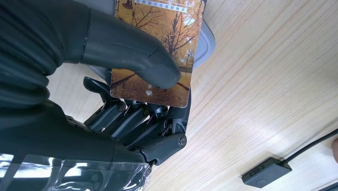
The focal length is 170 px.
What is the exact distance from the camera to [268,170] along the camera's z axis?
0.739 feet

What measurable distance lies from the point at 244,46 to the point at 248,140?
0.114 m

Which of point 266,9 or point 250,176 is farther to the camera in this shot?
point 250,176

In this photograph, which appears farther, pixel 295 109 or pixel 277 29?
pixel 295 109

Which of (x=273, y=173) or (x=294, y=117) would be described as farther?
(x=273, y=173)

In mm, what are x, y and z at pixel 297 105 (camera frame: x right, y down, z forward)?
(129, 7, 170)

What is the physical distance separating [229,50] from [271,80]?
0.051 meters

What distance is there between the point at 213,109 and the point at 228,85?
0.098 ft

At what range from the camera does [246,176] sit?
0.789 feet

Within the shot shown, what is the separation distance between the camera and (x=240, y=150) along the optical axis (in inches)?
8.22

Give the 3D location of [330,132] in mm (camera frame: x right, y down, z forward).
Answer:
(182, 39, 192)

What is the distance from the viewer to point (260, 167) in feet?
0.746

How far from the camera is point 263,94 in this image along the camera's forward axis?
0.534 feet

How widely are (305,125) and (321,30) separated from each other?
0.104 m

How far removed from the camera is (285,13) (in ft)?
0.404

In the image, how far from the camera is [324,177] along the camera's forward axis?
24.2cm

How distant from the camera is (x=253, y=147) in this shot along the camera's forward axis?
20.6 cm
